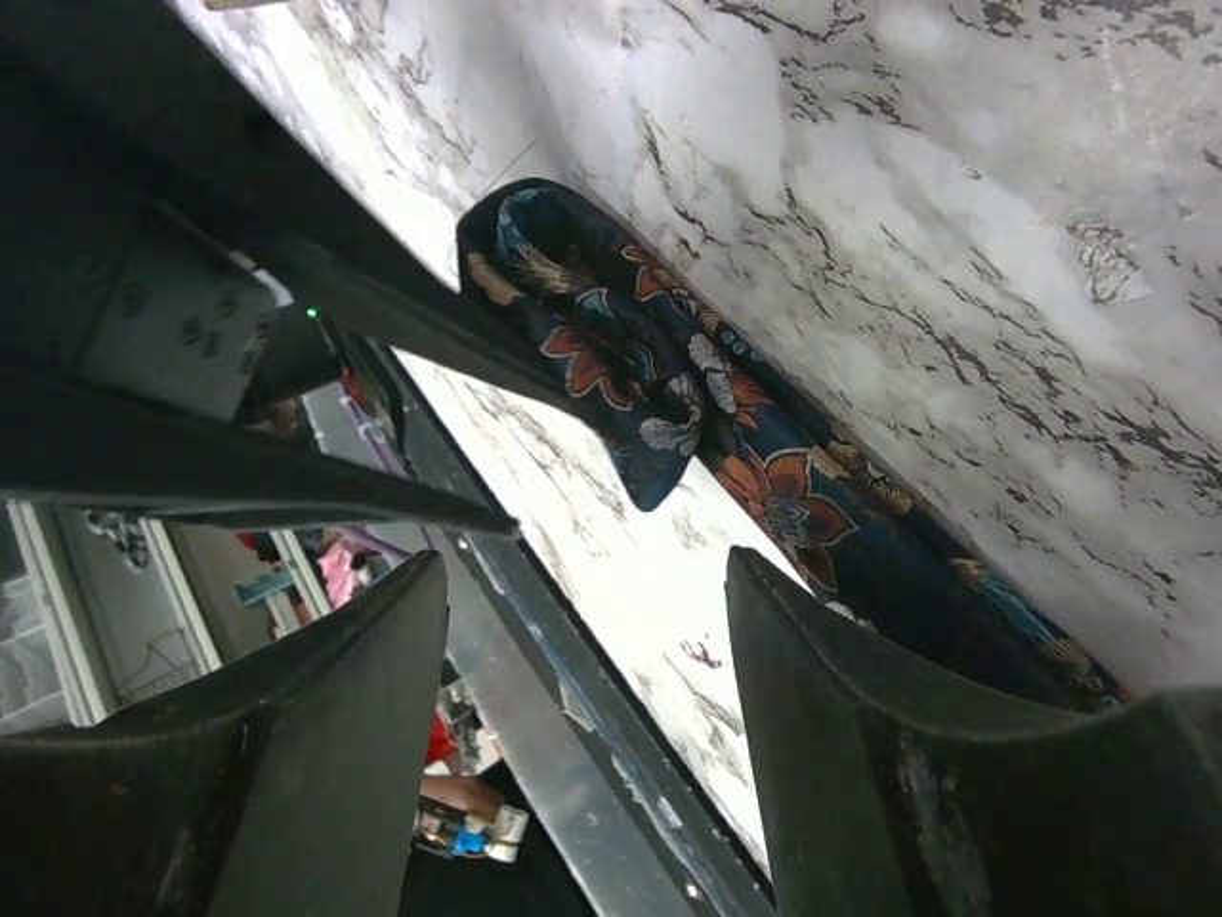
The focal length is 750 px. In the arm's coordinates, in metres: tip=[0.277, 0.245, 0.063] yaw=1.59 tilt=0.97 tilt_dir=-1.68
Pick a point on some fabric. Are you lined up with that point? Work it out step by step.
Fabric: at (659, 373)
Spot straight below the gripper: (724, 486)
Error right in the picture ≈ -0.020 m
Error up in the picture ≈ 0.020 m
Picture right, in the arm's axes = (cos(yaw), sin(yaw)) = (cos(1.59), sin(1.59)) = (-0.019, 1.000)
Picture up, in the arm's axes = (-sin(yaw), cos(yaw)) = (-1.000, -0.019)
Move = error right × picture right + error up × picture up = -0.020 × (-0.019, 1.000) + 0.020 × (-1.000, -0.019) = (-0.020, -0.020) m
New position = tip + move = (0.277, 0.245) + (-0.020, -0.020) = (0.257, 0.225) m
Length of the move = √((-0.020)² + (-0.020)²) = 0.028 m
Lined up (within 0.02 m)? 0.028 ≥ 0.02, so no
